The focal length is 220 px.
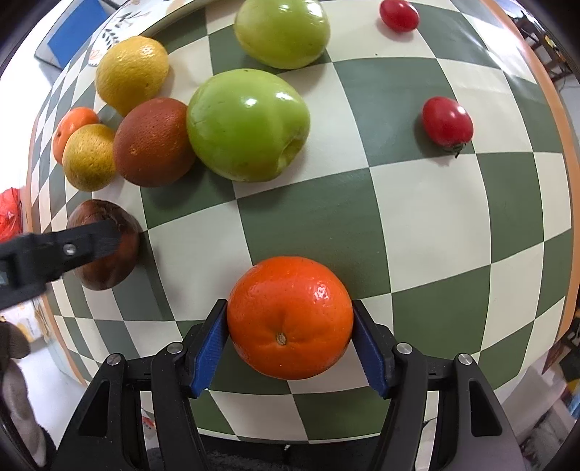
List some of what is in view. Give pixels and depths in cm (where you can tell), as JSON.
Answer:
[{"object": "red bag", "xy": [9, 214]}, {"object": "brown apple", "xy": [126, 252], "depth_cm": 11.0}]

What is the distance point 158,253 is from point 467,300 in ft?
0.645

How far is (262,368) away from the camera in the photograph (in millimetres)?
87

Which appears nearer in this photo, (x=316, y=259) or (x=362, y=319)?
(x=362, y=319)

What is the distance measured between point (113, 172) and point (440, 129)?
21.0cm

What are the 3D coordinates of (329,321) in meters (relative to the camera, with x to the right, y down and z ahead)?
(0.016, 0.029, 0.081)

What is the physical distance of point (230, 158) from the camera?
8.6cm

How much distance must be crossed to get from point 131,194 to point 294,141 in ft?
0.391

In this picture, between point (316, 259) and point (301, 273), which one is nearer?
point (301, 273)

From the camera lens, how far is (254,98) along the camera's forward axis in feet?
0.241

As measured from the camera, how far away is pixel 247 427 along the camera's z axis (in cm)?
14.7

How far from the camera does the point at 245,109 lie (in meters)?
0.075

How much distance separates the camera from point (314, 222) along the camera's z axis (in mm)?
108

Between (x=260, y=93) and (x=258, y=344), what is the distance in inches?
3.99

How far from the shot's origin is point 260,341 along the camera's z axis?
0.084 m

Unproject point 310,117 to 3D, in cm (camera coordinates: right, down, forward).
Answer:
(1.1, -6.5, 9.9)

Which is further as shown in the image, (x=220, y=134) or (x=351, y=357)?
(x=351, y=357)

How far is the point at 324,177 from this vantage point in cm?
10.4
